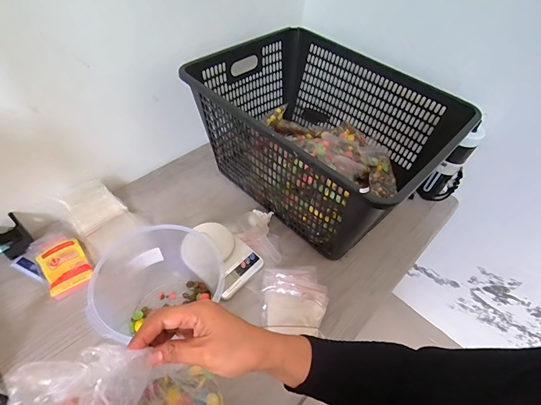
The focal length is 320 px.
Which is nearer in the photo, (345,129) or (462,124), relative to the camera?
(462,124)

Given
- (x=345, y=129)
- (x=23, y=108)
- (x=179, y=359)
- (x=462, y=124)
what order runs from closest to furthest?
(x=179, y=359) < (x=23, y=108) < (x=462, y=124) < (x=345, y=129)

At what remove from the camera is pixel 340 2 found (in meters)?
0.81

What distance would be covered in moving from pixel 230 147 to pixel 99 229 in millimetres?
362

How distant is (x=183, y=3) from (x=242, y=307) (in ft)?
3.31

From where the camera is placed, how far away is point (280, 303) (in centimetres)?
66.1

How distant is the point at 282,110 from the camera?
928 millimetres

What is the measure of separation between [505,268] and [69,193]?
122.5 cm

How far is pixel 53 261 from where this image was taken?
2.263ft

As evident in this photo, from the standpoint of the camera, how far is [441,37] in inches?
23.77

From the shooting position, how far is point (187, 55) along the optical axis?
1.21 meters

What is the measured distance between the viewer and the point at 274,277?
69.2 centimetres

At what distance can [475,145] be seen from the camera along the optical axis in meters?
0.81

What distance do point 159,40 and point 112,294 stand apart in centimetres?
94.4

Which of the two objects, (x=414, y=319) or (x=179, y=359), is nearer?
(x=179, y=359)

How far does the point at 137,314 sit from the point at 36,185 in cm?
35.1

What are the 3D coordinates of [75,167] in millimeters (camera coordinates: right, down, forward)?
(-433, -78, 715)

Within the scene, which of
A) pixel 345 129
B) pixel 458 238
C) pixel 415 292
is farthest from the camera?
pixel 415 292

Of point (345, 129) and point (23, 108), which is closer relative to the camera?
point (23, 108)

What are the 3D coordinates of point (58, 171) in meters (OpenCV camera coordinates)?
(-0.454, -0.066, 0.689)

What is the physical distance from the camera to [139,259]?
24.55 inches

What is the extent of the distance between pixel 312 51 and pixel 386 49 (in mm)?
193

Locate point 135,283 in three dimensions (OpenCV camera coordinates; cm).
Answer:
(-28.9, 17.3, 68.9)
